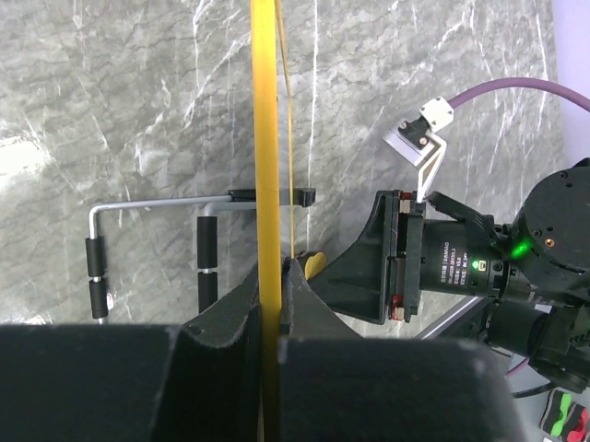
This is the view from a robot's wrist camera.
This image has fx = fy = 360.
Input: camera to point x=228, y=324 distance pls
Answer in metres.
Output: 0.080
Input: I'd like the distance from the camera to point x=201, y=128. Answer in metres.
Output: 0.277
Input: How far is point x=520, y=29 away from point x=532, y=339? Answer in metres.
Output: 0.392
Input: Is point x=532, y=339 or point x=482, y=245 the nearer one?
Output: point x=482, y=245
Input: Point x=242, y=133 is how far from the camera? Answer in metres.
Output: 0.294
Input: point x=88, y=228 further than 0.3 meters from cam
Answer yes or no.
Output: no
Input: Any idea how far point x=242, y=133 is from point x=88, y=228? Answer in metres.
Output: 0.135
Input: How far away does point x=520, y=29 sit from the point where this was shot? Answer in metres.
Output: 0.463
